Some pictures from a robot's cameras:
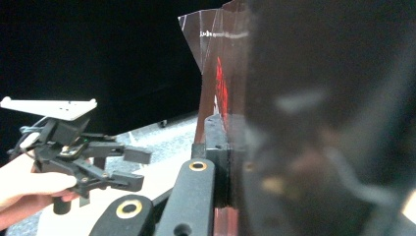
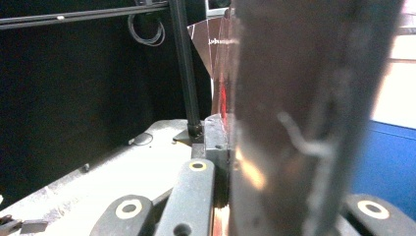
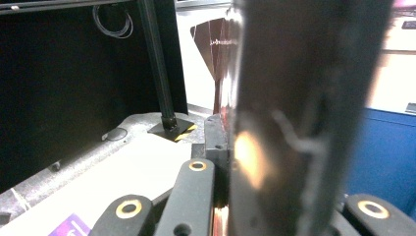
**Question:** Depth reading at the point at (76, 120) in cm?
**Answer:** About 146.1 cm

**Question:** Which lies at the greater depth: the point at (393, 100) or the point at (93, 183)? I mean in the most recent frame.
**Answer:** The point at (393, 100)

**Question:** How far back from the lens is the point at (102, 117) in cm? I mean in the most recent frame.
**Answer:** About 162.2 cm

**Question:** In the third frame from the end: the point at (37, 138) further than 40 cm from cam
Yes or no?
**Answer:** No

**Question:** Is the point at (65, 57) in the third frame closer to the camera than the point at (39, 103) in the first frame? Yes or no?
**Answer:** No

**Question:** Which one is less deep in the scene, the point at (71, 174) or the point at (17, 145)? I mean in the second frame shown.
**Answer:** The point at (17, 145)

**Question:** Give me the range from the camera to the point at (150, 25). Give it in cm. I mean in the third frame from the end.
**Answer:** About 114.8 cm

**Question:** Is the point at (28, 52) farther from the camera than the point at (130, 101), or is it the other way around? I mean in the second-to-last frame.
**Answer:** The point at (130, 101)

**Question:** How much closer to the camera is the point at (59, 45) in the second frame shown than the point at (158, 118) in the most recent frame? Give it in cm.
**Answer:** 83.5 cm

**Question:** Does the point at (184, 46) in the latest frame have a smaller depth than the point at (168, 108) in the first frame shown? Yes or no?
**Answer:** No

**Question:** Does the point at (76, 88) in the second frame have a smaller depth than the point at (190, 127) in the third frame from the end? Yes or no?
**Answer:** Yes

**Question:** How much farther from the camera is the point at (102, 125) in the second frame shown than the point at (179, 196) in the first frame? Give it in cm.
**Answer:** 141.9 cm

